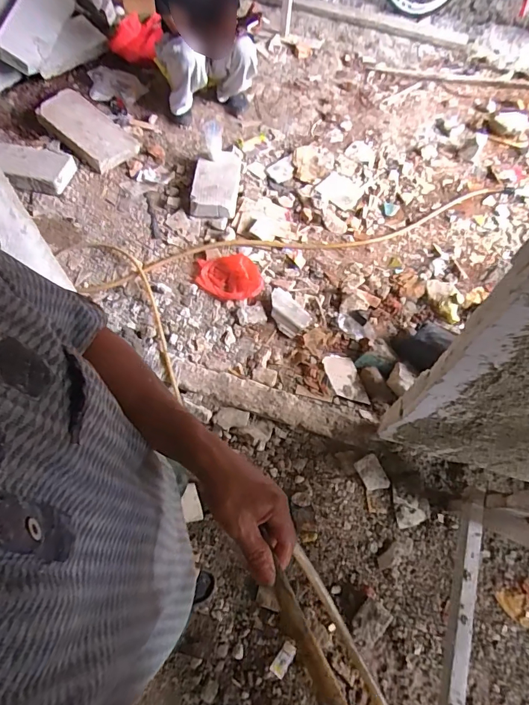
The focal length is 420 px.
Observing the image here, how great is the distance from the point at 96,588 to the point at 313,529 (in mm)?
1034

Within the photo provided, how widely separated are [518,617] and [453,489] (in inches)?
13.97

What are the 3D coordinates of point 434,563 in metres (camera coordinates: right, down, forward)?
(0.494, 0.615, 1.211)

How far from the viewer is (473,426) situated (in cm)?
107.3

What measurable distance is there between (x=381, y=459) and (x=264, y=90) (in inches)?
82.38

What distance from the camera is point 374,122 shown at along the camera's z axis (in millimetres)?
2186

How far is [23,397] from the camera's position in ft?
0.812

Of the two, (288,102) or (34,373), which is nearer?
(34,373)

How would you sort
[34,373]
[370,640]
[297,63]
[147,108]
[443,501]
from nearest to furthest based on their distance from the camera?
1. [34,373]
2. [370,640]
3. [443,501]
4. [147,108]
5. [297,63]

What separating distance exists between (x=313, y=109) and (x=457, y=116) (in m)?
0.770

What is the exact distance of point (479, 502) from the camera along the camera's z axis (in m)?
1.072

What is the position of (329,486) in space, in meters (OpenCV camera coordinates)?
(0.207, 0.424, 1.316)

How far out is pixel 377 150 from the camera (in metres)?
2.126

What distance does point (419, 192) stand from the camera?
1.959 m

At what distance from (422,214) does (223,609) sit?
1.737 metres

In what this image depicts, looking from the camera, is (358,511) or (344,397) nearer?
(358,511)

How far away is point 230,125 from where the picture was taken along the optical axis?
2.233 metres

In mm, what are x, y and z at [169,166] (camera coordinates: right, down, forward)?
(-467, -917, 2048)

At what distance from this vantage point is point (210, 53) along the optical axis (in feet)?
6.706

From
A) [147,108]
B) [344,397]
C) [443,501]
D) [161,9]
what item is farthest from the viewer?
[147,108]

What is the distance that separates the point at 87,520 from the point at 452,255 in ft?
5.951

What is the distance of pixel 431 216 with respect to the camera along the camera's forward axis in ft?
6.169
